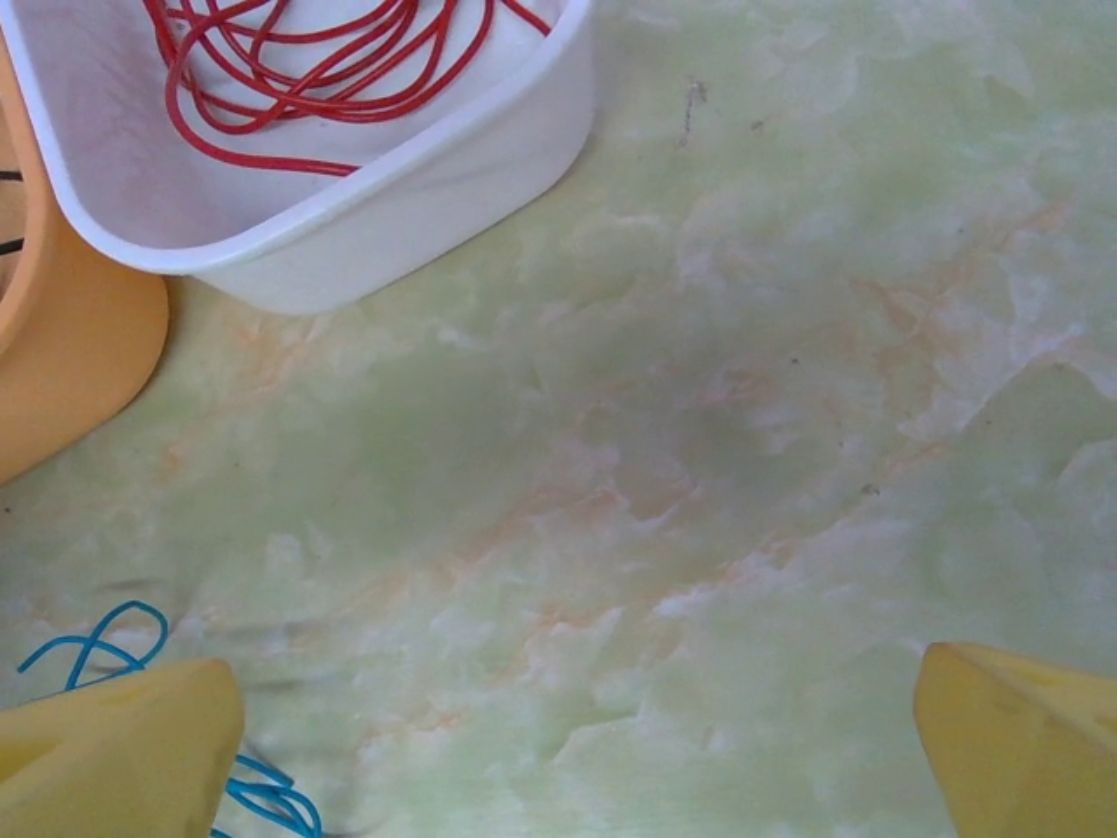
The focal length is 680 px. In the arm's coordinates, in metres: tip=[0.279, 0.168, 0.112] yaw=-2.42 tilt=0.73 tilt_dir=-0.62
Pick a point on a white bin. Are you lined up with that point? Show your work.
White bin: at (402, 192)
Where the gripper would land if lowered vertically: (651, 646)
Gap right in the image ≈ -0.052 m
Gap up in the image ≈ 0.116 m
Image right, in the arm's axes = (cos(yaw), sin(yaw)) = (cos(-2.42), sin(-2.42)) = (-0.751, -0.661)
Image up, in the arm's axes = (-sin(yaw), cos(yaw)) = (0.661, -0.751)
Move = gap right · image right + gap up · image up = -0.052 · (-0.751, -0.661) + 0.116 · (0.661, -0.751) = (0.116, -0.053) m
Target = tip + move = (0.279, 0.168) + (0.116, -0.053) = (0.395, 0.115) m
Length of the move = √(0.116² + (-0.053)²) = 0.128 m
Lined up (within 0.02 m)? 0.128 ≥ 0.02, so no
